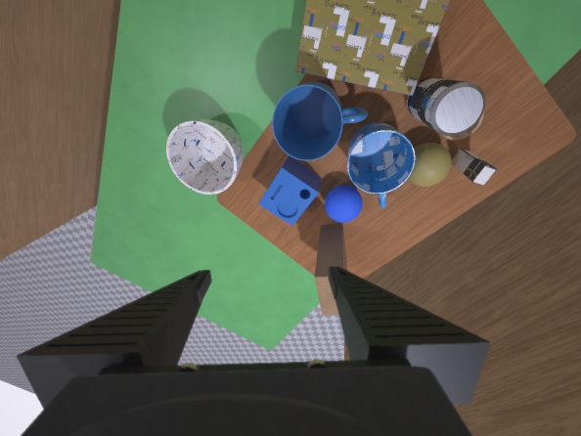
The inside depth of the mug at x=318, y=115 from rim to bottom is 11.5 centimetres.
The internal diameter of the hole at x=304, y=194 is 1.8 centimetres.
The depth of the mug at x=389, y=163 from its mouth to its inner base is 7.9 centimetres.
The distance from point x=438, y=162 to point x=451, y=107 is 11.2 centimetres.
